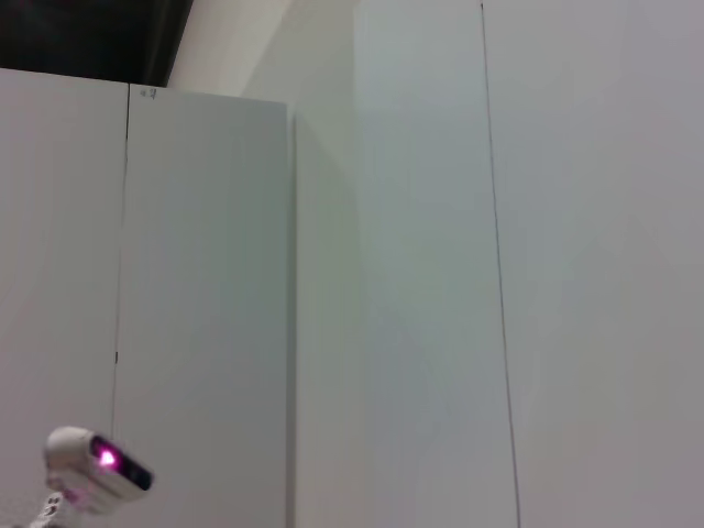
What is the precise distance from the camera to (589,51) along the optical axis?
23.77 inches

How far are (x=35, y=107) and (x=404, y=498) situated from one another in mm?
970

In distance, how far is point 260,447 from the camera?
1.309 meters

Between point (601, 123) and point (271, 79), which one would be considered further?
point (271, 79)

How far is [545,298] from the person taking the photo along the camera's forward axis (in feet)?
2.107

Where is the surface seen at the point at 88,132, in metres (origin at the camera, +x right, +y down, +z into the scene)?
(-0.512, -0.253, 1.272)

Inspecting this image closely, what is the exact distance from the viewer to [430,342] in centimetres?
82.2

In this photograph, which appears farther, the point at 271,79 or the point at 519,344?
the point at 271,79

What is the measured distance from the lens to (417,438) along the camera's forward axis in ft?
2.777

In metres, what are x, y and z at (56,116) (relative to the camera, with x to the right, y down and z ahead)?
(-0.566, -0.281, 1.260)

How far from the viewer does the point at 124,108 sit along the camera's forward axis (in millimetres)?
1291

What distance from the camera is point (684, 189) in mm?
515

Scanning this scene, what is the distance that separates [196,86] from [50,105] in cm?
91.9

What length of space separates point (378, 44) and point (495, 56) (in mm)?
289

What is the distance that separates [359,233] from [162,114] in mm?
540

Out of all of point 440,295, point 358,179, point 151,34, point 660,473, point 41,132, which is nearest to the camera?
point 660,473

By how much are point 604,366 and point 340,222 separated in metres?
0.585

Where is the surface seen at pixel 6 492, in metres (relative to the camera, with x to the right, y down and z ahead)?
(-0.633, 0.406, 1.204)

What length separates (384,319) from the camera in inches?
36.70

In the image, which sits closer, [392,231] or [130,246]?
[392,231]

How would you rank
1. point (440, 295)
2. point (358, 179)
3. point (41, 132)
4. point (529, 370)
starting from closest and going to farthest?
point (529, 370) < point (440, 295) < point (358, 179) < point (41, 132)

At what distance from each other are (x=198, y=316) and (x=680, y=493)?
0.970m

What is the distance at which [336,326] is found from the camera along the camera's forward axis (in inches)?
43.26
